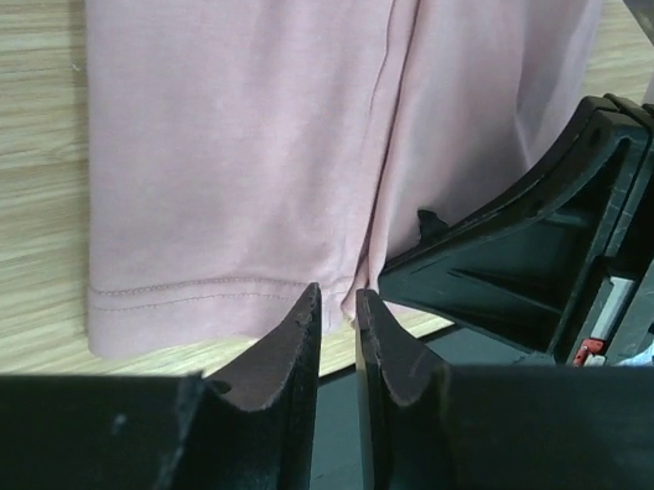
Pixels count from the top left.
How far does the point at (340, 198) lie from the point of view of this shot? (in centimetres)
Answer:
Around 20.9 cm.
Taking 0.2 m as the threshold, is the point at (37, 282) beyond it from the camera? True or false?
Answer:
false
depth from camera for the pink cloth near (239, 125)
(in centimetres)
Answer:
Roughly 17.7 cm from the viewpoint.
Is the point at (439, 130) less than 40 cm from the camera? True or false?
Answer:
true
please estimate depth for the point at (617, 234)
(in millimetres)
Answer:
It's roughly 168 mm from the lens.
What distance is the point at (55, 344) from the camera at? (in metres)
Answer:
Its depth is about 0.179 m.
